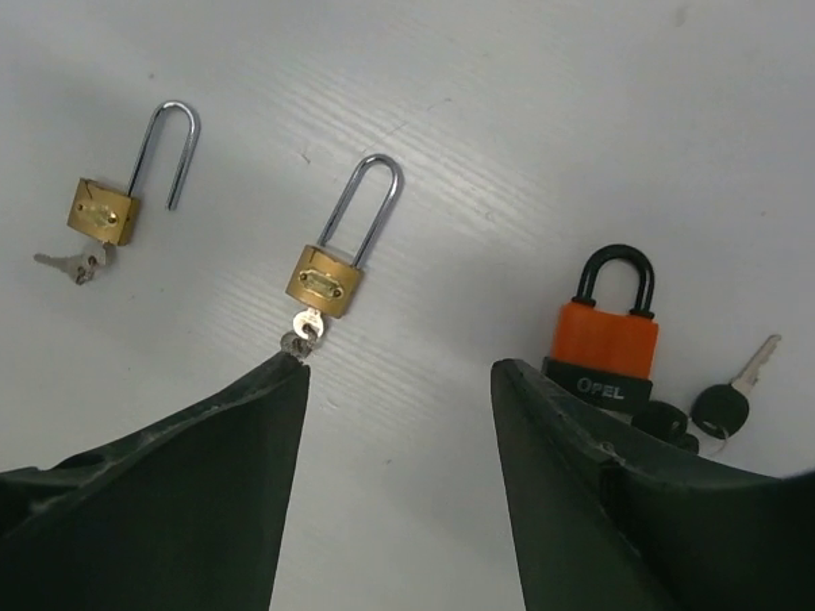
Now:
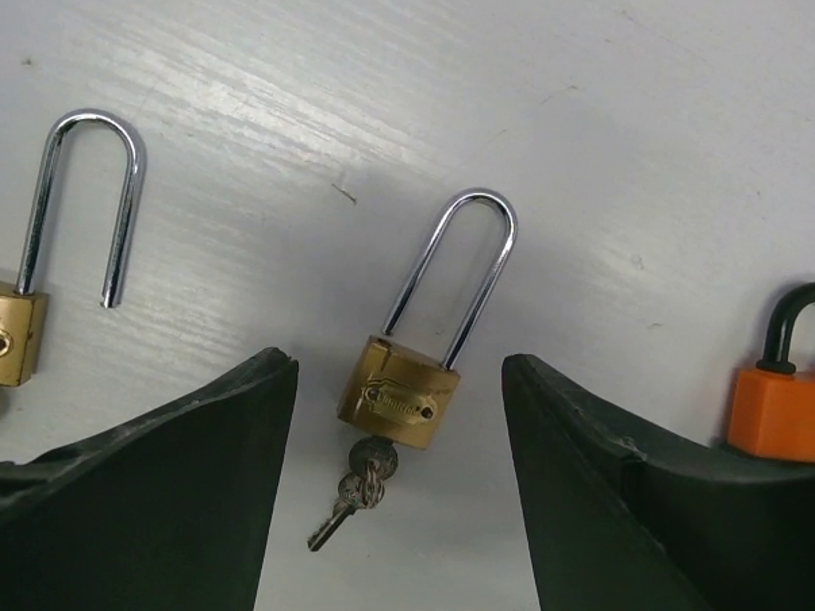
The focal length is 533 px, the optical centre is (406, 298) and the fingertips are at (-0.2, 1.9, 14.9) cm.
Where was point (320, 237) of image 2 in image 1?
[287, 181]
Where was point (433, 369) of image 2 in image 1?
[345, 267]
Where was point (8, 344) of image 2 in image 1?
[116, 221]
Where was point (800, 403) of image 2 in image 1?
[598, 328]
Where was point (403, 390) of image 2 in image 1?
[324, 277]
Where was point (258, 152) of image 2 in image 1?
[260, 129]
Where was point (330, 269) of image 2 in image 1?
[291, 200]
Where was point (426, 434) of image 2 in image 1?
[336, 307]
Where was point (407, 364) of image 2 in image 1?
[325, 259]
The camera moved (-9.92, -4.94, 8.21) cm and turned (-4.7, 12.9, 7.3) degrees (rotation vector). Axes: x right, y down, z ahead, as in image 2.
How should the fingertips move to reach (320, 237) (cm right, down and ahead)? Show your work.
In image 1: (287, 181)
Lens distortion: small
Without the rotation = (287, 181) rotated by (4.7, -12.9, -7.3) degrees = (129, 148)
Disparity in x = 129 − 320 = -191 px
Pixels from centre = 129 − 406 = -277 px
Depth = (focal length × move right − pixels from centre × move ahead) ÷ disparity = (533 × (-9.92) − (-277) × 8.21) ÷ (-191) = (-5287.36 − (-2274.17)) ÷ (-191) = -3013.19 ÷ (-191) = 15.8 cm
Right of the camera = (x − centre x) × depth ÷ focal length = (320 − 406) × 15.8 ÷ 533 = -2.5 cm
Down from the camera = (y − centre y) × depth ÷ focal length = (237 − 298) × 15.8 ÷ 533 = -1.8 cm
Offset = (right, down, depth) − fingertips = (-2.5, -1.8, 15.8) − (-0.2, 1.9, 14.9) = (-2.3, -3.7, 0.9) cm
Between the fingers? no
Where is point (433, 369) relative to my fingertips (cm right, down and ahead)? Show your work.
In image 1: (345, 267)
Lens distortion: small
Without the rotation = (345, 267) rotated by (4.7, -12.9, -7.3) degrees = (211, 236)
Disparity in x = 211 − 433 = -222 px
Pixels from centre = 211 − 406 = -195 px
Depth = (focal length × move right − pixels from centre × move ahead) ÷ disparity = (533 × (-9.92) − (-195) × 8.21) ÷ (-222) = (-5287.36 − (-1600.95)) ÷ (-222) = -3686.41 ÷ (-222) = 16.6 cm
Right of the camera = (x − centre x) × depth ÷ focal length = (433 − 406) × 16.6 ÷ 533 = 0.8 cm
Down from the camera = (y − centre y) × depth ÷ focal length = (369 − 298) × 16.6 ÷ 533 = 2.2 cm
Offset = (right, down, depth) − fingertips = (0.8, 2.2, 16.6) − (-0.2, 1.9, 14.9) = (1.0, 0.3, 1.7) cm
Between the fingers? maybe
